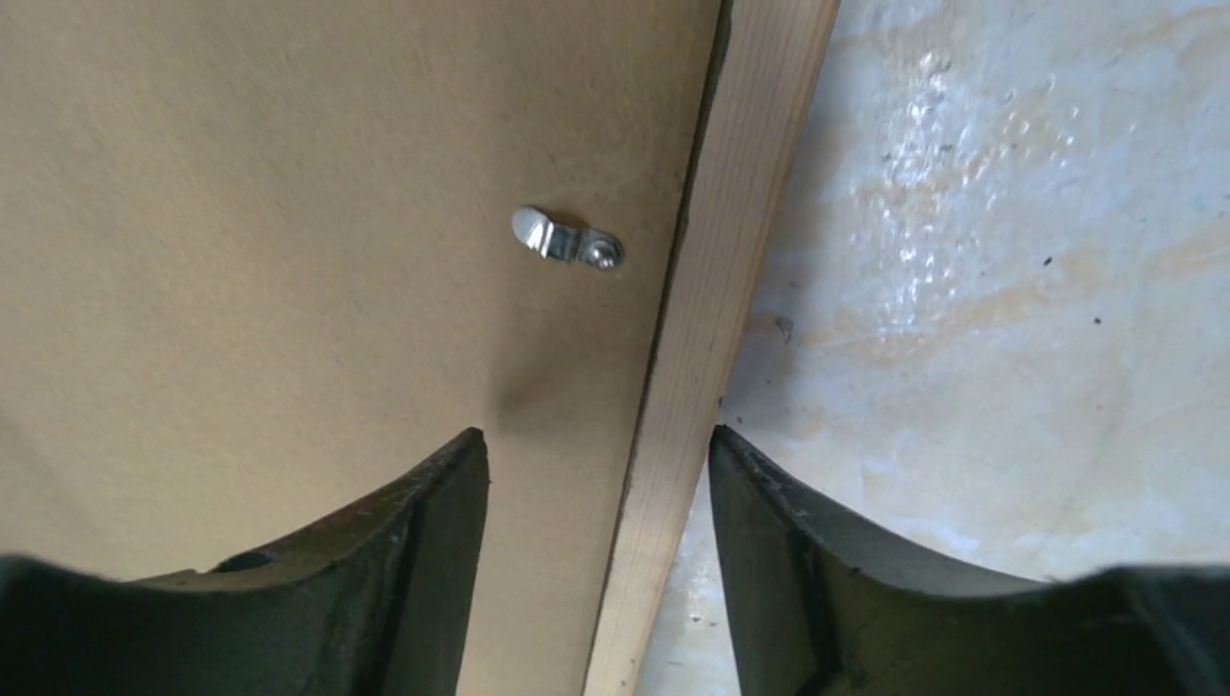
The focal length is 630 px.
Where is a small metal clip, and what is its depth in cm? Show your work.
Pixel: (562, 242)
Endpoints: (513, 224), (621, 261)
Apparent span = sqrt((621 - 513)^2 + (261 - 224)^2) = 114 px
Real span: about 2.4 cm
Depth = focal length * real span / apparent span = 630 * 2.4 / 114 = 13.3 cm
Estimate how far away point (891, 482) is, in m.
0.156
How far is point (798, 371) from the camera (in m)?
0.144
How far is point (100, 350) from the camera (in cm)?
16.8
